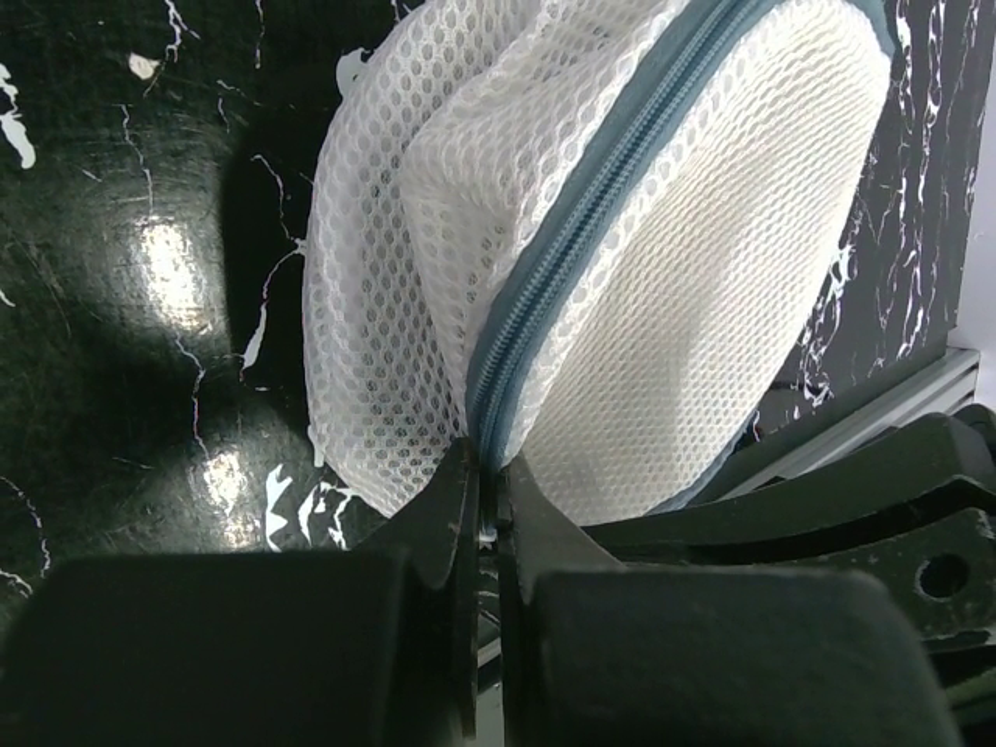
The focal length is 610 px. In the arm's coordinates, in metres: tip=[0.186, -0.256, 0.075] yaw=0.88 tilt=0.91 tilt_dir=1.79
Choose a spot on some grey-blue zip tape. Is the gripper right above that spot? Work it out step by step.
Grey-blue zip tape: at (585, 209)
Where the gripper would land: (368, 405)
Gap right in the picture ≈ 0.000 m
Gap up in the picture ≈ 0.057 m
Picture right, in the arm's axes = (cos(yaw), sin(yaw)) = (cos(0.88), sin(0.88)) = (0.637, 0.771)
Picture up, in the arm's axes = (-sin(yaw), cos(yaw)) = (-0.771, 0.637)
Move = gap right × picture right + gap up × picture up = 0.000 × (0.637, 0.771) + 0.057 × (-0.771, 0.637) = (-0.044, 0.036) m
Goal = tip + move = (0.186, -0.256) + (-0.044, 0.036) = (0.142, -0.220) m
Length of the move = √((-0.044)² + 0.036²) = 0.057 m
Lined up (within 0.02 m)? 0.057 ≥ 0.02, so no
